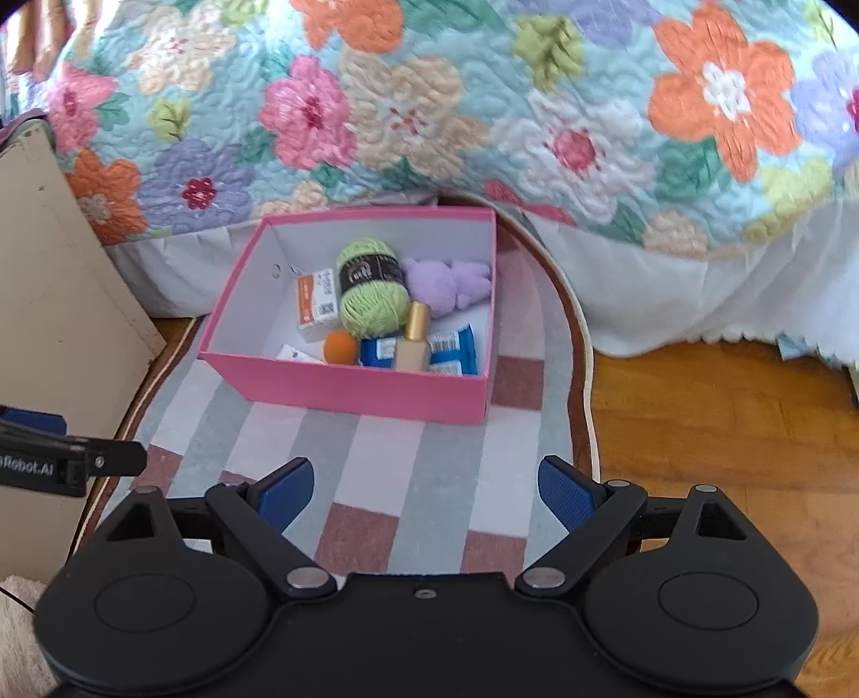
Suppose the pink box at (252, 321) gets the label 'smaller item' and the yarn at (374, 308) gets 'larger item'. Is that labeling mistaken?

Yes.

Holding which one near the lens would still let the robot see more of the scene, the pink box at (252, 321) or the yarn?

The yarn.

